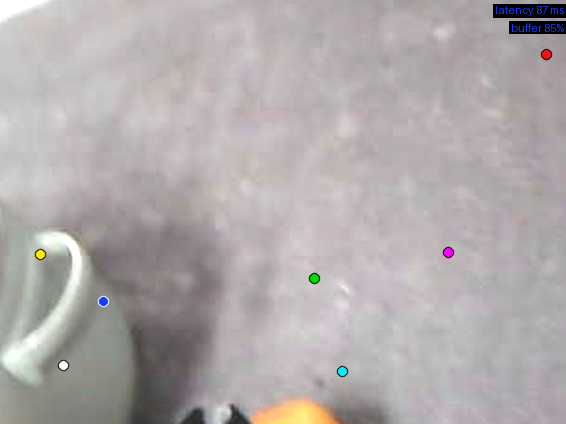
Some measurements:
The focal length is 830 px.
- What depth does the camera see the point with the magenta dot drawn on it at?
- approximately 17.1 inches
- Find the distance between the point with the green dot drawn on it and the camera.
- approximately 18.3 inches
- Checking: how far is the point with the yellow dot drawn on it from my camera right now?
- approximately 15.4 inches
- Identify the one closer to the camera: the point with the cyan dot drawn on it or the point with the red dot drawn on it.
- the point with the cyan dot drawn on it
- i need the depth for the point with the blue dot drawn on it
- approximately 17.4 inches
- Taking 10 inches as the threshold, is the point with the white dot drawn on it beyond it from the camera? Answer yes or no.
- yes
